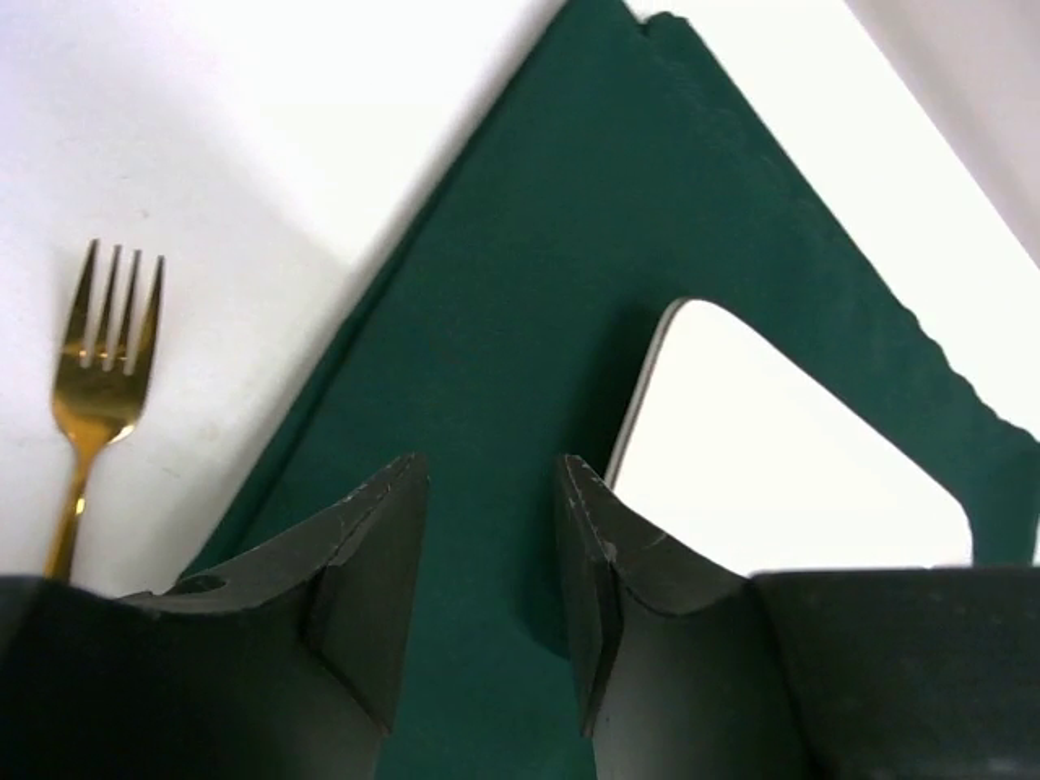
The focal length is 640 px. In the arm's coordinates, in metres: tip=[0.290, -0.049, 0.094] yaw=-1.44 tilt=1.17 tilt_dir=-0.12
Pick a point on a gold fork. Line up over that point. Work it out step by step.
Gold fork: at (106, 350)
Where the gripper would land: (387, 489)
Error right in the image ≈ -0.087 m
Error up in the image ≈ 0.038 m
Image right, in the arm's axes = (cos(yaw), sin(yaw)) = (cos(-1.44), sin(-1.44)) = (0.130, -0.991)
Image up, in the arm's axes = (-sin(yaw), cos(yaw)) = (0.991, 0.130)
Move = error right · image right + error up · image up = -0.087 · (0.130, -0.991) + 0.038 · (0.991, 0.130) = (0.026, 0.091) m
New position = tip + move = (0.290, -0.049) + (0.026, 0.091) = (0.316, 0.042) m
Distance to move = √(0.026² + 0.091²) = 0.095 m
Lined up to begin with (within 0.02 m)? 0.095 ≥ 0.02, so no
